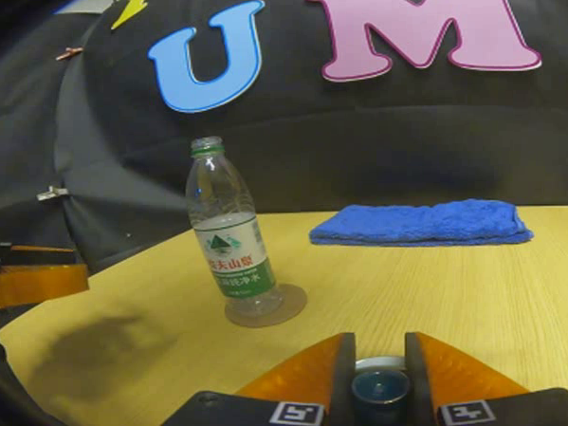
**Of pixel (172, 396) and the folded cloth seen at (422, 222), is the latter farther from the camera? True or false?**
True

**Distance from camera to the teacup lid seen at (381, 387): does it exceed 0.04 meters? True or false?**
True

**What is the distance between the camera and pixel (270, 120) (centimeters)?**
63.2

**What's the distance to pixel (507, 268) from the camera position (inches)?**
11.3

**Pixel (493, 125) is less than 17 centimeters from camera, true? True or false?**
False

